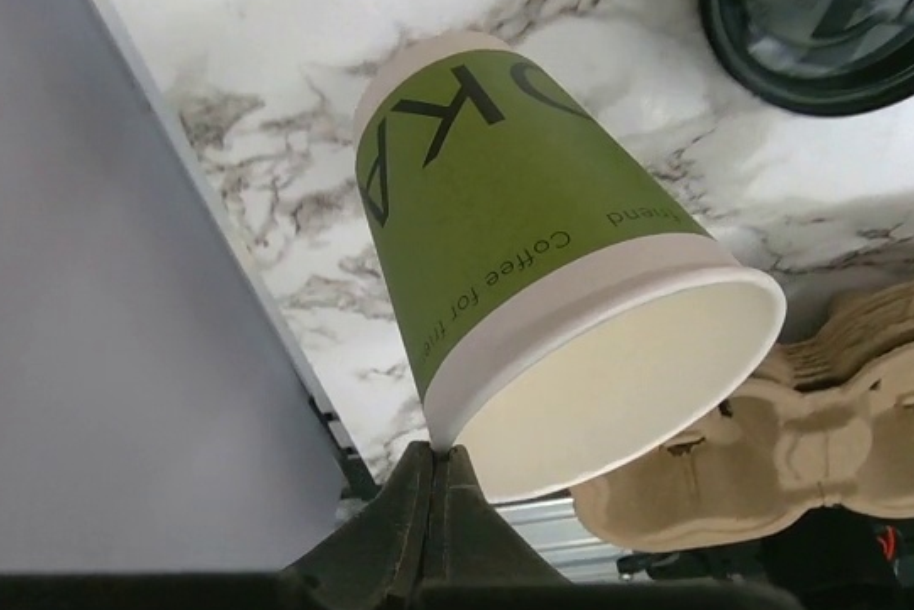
check: width of the small olive-green paper cup @ x=576, y=321 < 1 inch? Answer yes or no.
No

Please, the length of the small olive-green paper cup @ x=576, y=321? Round it. Write numbers in words.
Five inches

